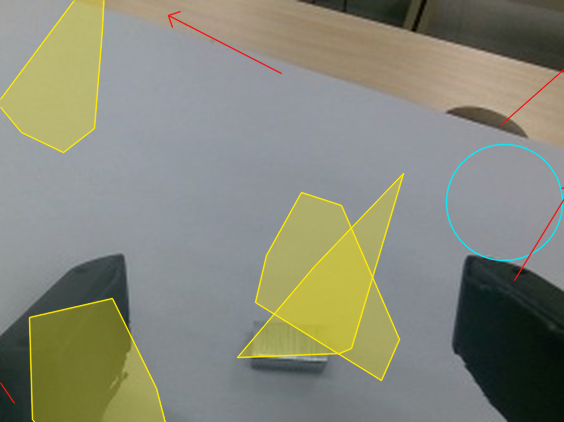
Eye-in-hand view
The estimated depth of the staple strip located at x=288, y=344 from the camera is 6 inches.
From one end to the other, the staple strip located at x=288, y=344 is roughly 1 inch.
